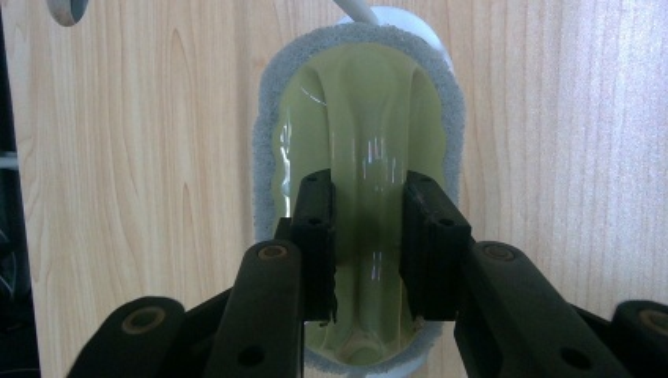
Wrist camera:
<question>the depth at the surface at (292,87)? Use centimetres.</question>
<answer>Maybe 11.2 cm.</answer>
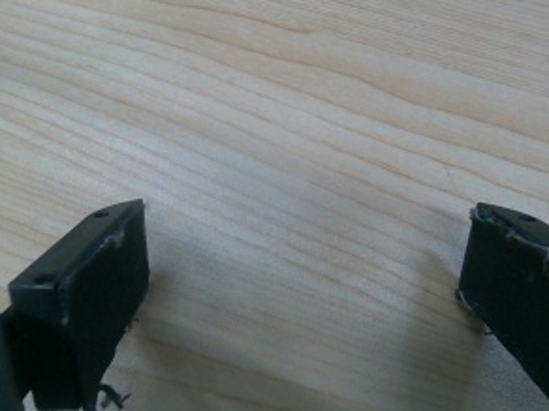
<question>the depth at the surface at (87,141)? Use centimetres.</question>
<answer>Maybe 12.2 cm.</answer>
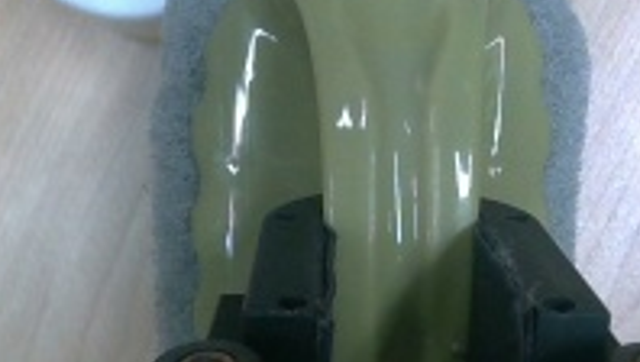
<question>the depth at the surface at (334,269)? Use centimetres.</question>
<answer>Maybe 9.2 cm.</answer>
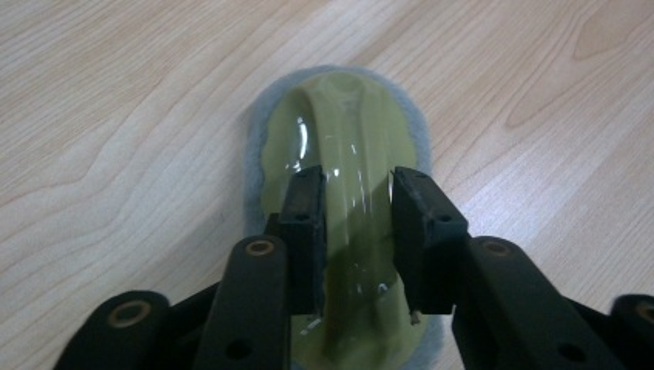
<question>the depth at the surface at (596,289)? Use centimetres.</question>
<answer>Maybe 15.8 cm.</answer>
